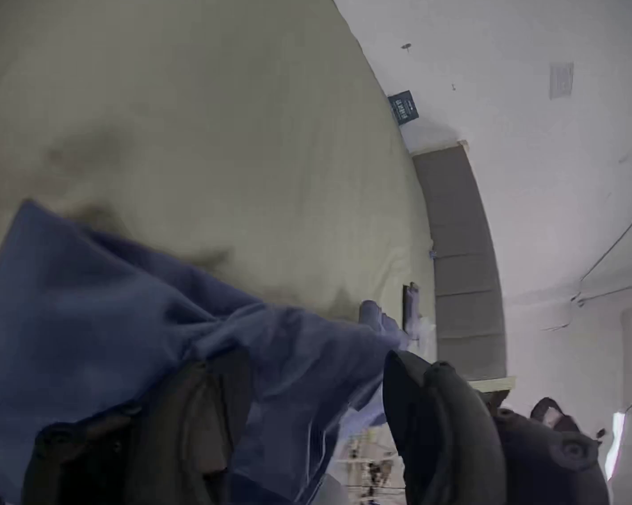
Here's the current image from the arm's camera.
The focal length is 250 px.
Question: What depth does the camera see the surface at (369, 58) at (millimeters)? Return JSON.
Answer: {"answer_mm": 854}

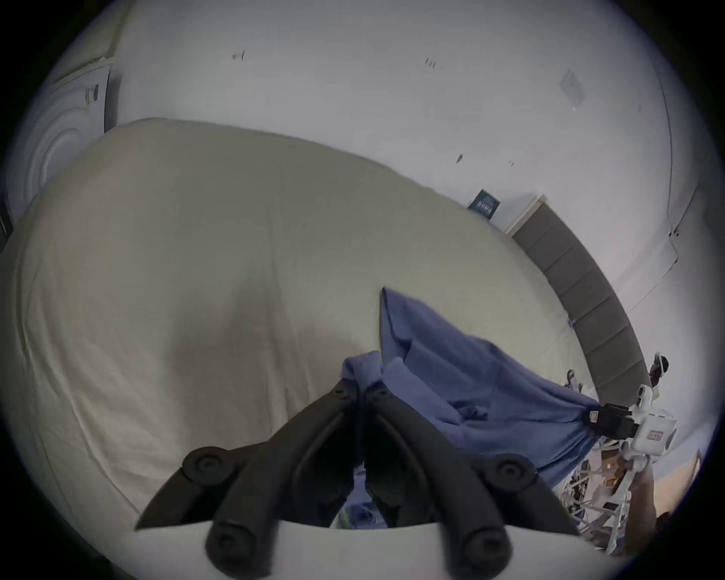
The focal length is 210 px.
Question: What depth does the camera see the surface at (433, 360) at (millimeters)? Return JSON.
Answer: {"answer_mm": 239}

